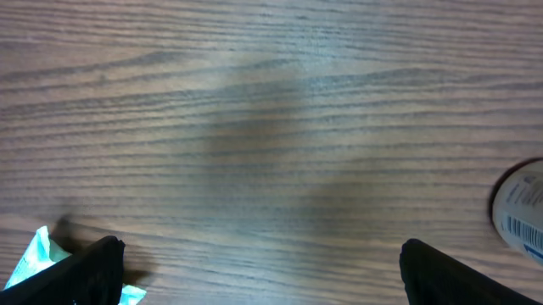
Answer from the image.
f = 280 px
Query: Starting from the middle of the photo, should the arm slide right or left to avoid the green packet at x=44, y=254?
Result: right
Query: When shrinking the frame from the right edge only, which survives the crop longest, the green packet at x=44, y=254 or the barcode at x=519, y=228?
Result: the green packet
